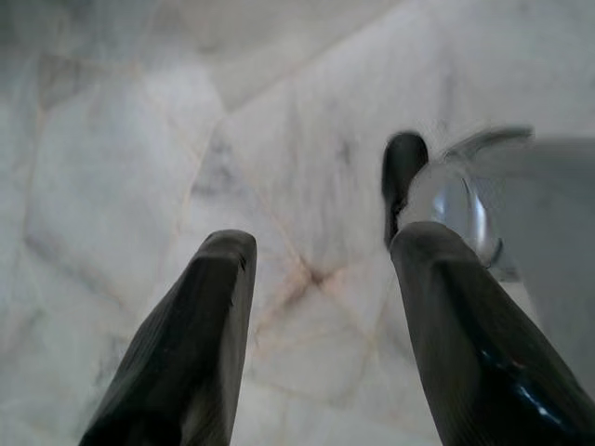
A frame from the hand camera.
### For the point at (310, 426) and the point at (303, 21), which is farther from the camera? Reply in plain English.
Given the point at (310, 426) and the point at (303, 21), the farther one from the lens is the point at (310, 426).

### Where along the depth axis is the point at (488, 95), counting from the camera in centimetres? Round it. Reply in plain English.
The estimated depth of the point at (488, 95) from the camera is 56 cm.

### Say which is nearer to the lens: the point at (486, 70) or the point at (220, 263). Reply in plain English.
The nearer to the camera, of the point at (486, 70) and the point at (220, 263), is the point at (220, 263).

